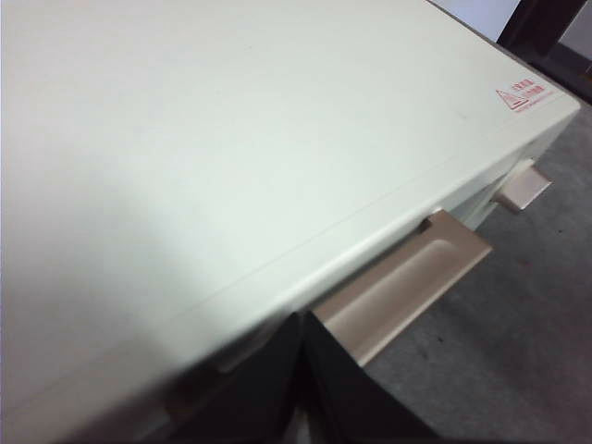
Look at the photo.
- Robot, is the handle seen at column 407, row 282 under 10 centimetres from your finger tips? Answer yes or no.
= Yes.
